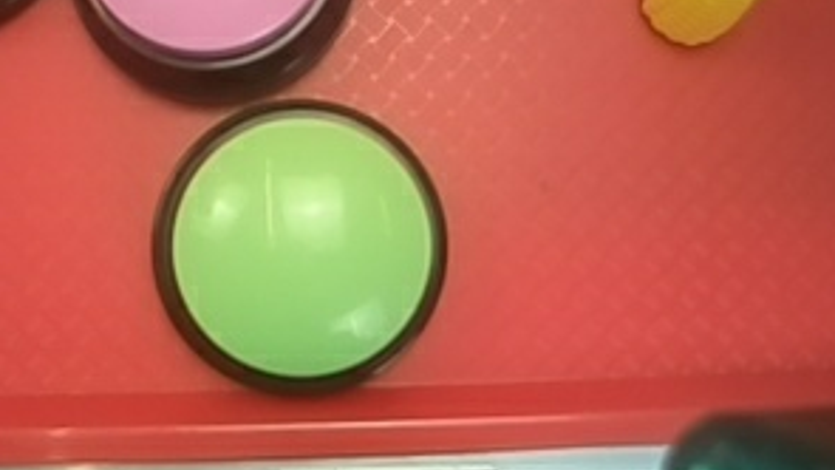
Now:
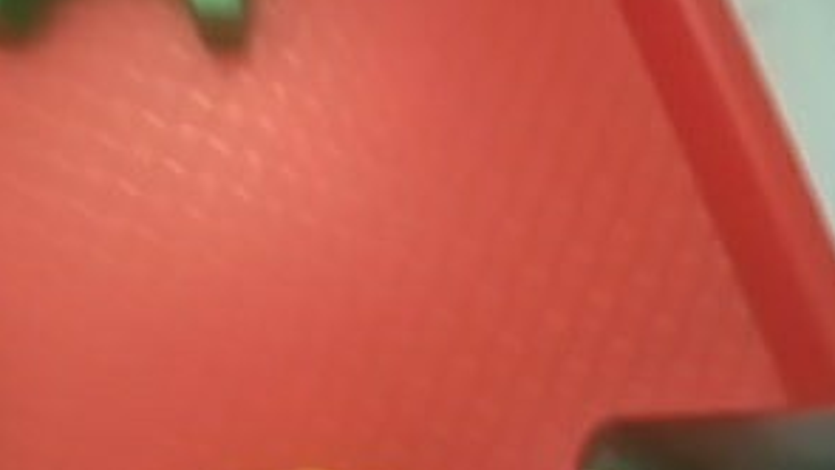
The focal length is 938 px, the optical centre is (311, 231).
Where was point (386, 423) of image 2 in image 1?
[662, 158]
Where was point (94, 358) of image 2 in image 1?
[487, 33]
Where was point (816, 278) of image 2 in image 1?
out of view
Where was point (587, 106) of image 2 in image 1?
out of view
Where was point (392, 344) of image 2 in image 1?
[686, 108]
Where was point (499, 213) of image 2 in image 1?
[786, 54]
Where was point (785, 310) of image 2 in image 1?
out of view
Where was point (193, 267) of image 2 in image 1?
[575, 3]
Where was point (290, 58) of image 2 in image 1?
out of view
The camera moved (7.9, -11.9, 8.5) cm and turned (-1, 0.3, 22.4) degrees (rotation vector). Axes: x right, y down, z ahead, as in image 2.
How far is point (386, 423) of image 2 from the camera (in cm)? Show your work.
Same point in image 1: (662, 158)
Lens distortion: small
Without the rotation = (662, 158) rotated by (1, -0.3, -22.4) degrees = (600, 15)
Shift in y = 15 − 423 = -408 px
Pixels from centre = 15 − 231 = -216 px
Depth = (focal length × move down − pixels from centre × move ahead) ÷ shift = (938 × (-11.9) − (-216) × 8.5) ÷ (-408) = (-11162.2 − (-1836)) ÷ (-408) = -9326.2 ÷ (-408) = 22.9 cm
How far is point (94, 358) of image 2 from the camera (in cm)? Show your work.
Same point in image 1: (487, 33)
Lens distortion: small
Without the rotation = (487, 33) rotated by (1, -0.3, -22.4) degrees = (391, -35)
Shift in y = -35 − 358 = -393 px
Pixels from centre = -35 − 231 = -266 px
Depth = (focal length × move down − pixels from centre × move ahead) ÷ shift = (938 × (-11.9) − (-266) × 8.5) ÷ (-393) = (-11162.2 − (-2261)) ÷ (-393) = -8901.2 ÷ (-393) = 22.6 cm
